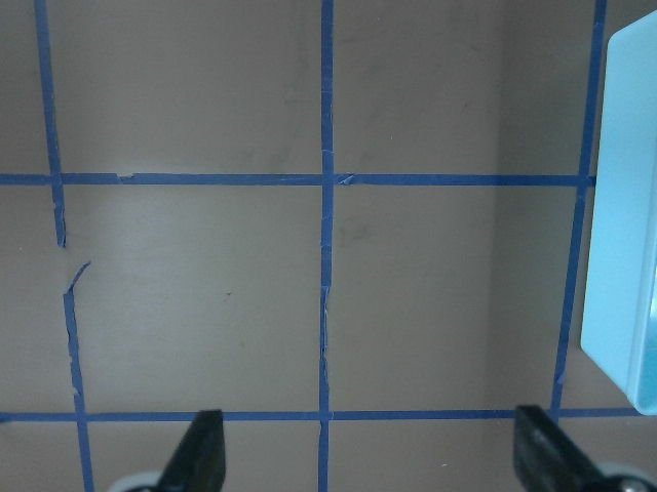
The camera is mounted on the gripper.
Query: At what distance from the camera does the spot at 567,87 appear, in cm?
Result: 42
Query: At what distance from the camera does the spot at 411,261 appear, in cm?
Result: 46
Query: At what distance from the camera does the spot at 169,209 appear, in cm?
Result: 44
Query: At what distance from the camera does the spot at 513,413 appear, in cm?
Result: 49
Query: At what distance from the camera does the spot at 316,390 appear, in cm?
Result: 48
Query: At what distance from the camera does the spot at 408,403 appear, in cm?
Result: 49
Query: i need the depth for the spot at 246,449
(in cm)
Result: 50
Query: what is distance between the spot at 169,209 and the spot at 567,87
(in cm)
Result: 38
